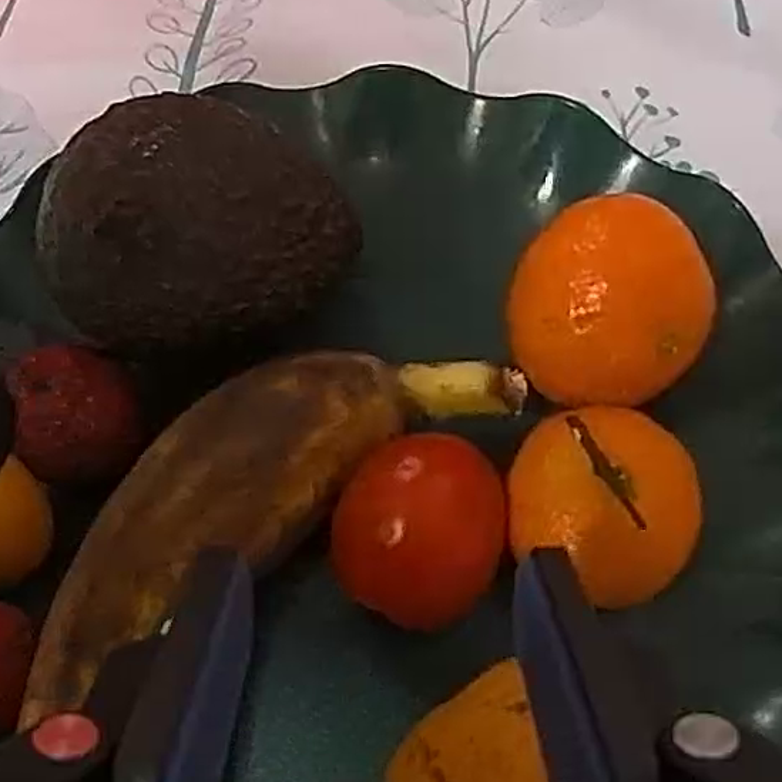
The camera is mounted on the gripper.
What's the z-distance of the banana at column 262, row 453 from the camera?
Around 15.9 centimeters.
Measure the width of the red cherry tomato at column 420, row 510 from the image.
Around 3.2 centimeters.
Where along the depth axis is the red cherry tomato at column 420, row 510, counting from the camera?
Around 15.7 centimeters.
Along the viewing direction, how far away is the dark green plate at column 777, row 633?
Around 15.4 centimeters.
